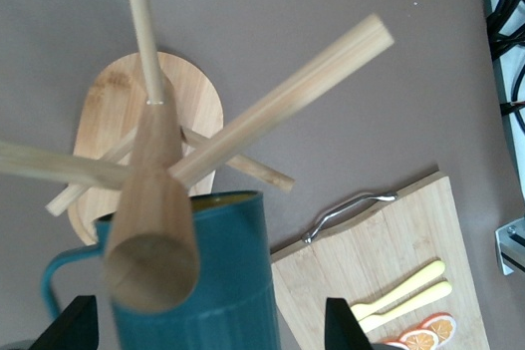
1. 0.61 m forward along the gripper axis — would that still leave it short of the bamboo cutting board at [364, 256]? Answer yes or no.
no
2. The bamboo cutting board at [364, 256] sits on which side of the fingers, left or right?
Pretty sure it's right.
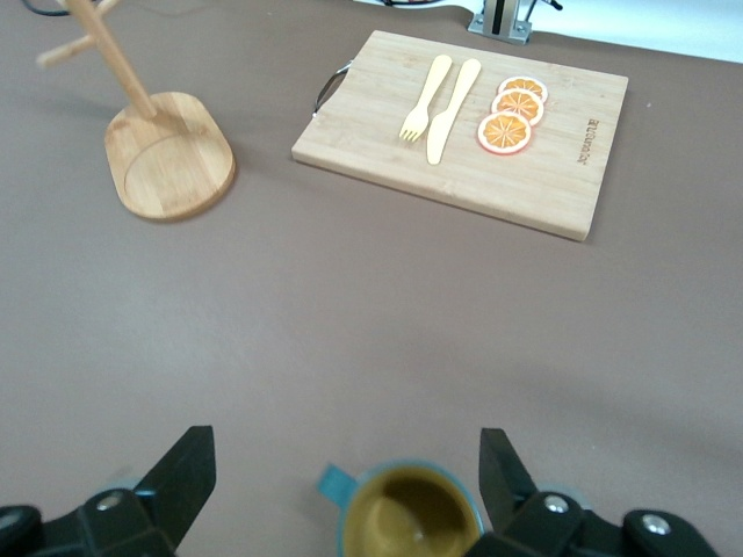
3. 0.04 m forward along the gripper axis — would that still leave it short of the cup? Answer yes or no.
yes
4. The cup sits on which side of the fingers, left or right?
Pretty sure it's right.
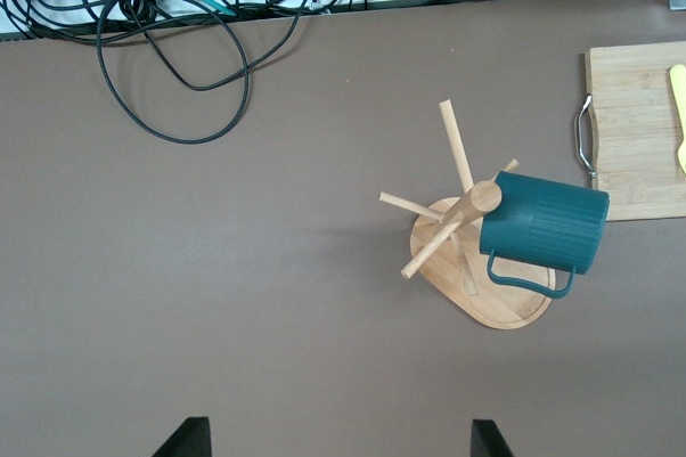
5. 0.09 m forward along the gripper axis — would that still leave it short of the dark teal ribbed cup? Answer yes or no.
yes
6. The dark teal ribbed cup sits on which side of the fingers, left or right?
Pretty sure it's right.
